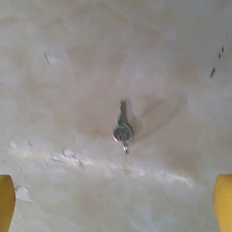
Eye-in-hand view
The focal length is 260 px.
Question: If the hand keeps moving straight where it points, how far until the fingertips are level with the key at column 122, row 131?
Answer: 90 mm

